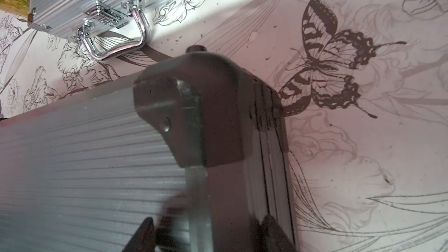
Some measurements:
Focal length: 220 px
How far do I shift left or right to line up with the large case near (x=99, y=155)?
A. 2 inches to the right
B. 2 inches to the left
B.
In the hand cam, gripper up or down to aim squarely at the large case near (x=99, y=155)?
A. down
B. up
B.
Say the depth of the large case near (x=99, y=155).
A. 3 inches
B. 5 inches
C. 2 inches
B.
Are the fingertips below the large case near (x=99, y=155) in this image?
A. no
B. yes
B.
